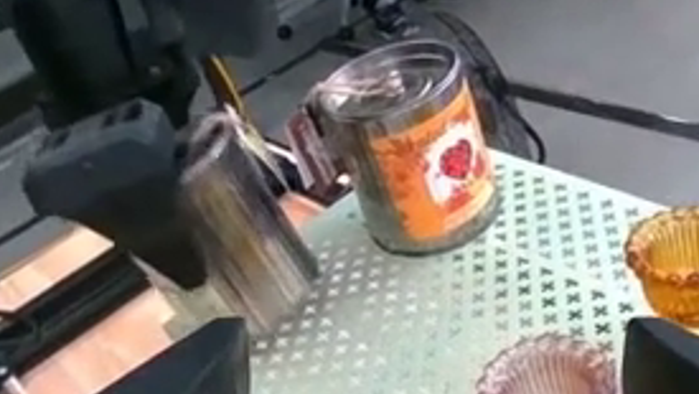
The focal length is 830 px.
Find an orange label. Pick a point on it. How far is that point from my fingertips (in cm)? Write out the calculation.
Where the fingertips would meet: pixel (454, 345), depth ≈ 10.9 cm
Orange label: pixel (435, 163), depth ≈ 41.2 cm
Forward = object depth − fingertip depth = 41.2 − 10.9 = 30.3 cm
Right of the fingertips ≈ 2.0 cm
Down from the fingertips ≈ -3.9 cm
Distance = √(forward² + right² + down²) = √(30.3² + 2.0² + (-3.9)²) = 30.6 cm
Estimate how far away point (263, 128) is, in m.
2.917
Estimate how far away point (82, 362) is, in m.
0.701
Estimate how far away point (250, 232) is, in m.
0.386
